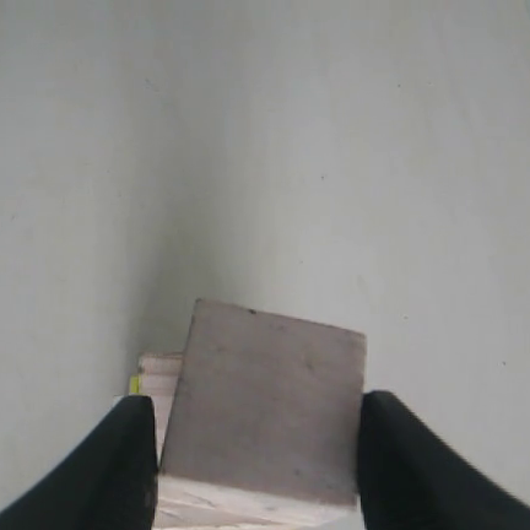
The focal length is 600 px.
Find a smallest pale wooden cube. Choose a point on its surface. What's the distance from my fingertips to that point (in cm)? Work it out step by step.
Where the fingertips would meet: pixel (257, 439), depth ≈ 12.0 cm
Smallest pale wooden cube: pixel (260, 441), depth ≈ 11.2 cm
Forward = object depth − fingertip depth = 11.2 − 12.0 = -0.8 cm
Right of the fingertips ≈ 0.0 cm
Down from the fingertips ≈ -0.2 cm
Straight-line distance = √(forward² + right² + down²) = √((-0.8)² + 0.0² + (-0.2)²) = 0.8 cm
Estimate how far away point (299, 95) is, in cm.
49.3
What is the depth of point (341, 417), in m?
0.118
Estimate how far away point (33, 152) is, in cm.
43.3
